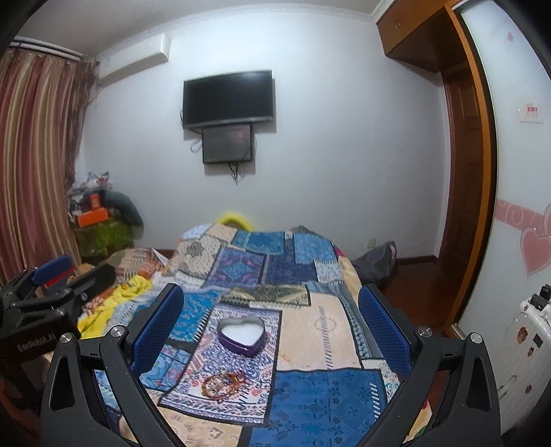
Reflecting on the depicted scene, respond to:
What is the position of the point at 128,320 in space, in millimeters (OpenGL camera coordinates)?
(-367, -246, -429)

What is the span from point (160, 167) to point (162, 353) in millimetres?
1679

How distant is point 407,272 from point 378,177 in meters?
0.94

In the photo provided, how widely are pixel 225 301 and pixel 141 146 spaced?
1.75 meters

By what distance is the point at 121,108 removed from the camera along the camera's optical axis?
4.809ft

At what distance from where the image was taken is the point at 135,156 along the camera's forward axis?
1.61 metres

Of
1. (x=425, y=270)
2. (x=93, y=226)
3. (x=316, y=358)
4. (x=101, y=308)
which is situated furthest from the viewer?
(x=425, y=270)

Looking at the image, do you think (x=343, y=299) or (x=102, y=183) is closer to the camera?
(x=343, y=299)

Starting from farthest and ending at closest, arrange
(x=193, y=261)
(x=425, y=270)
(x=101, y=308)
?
(x=425, y=270) > (x=193, y=261) > (x=101, y=308)

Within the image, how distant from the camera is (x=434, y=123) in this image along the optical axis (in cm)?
138.3

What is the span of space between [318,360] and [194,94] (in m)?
1.80

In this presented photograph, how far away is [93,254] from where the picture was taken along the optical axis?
1376 millimetres

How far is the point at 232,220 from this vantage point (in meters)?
1.73

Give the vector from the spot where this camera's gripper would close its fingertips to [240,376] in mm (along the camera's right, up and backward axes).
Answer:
(-49, -221, -171)

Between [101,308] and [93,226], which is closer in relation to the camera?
[101,308]

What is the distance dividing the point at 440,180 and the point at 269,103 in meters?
1.75

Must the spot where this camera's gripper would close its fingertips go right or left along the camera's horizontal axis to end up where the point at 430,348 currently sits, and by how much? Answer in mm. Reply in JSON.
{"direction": "right", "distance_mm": 63}

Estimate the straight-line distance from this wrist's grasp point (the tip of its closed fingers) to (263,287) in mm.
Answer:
578

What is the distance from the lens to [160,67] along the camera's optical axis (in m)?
1.35

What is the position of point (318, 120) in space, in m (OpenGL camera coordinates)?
(0.388, 0.838, -1.480)

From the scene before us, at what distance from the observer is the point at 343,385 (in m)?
0.27

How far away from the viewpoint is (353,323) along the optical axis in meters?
0.45

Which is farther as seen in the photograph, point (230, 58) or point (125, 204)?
point (125, 204)

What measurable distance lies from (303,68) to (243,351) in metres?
1.85

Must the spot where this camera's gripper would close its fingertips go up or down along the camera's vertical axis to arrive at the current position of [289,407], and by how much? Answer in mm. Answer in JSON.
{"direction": "down", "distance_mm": 224}

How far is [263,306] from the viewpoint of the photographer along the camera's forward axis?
1.705 feet

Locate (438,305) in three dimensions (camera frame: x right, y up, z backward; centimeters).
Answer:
(134.0, -61.8, -119.7)
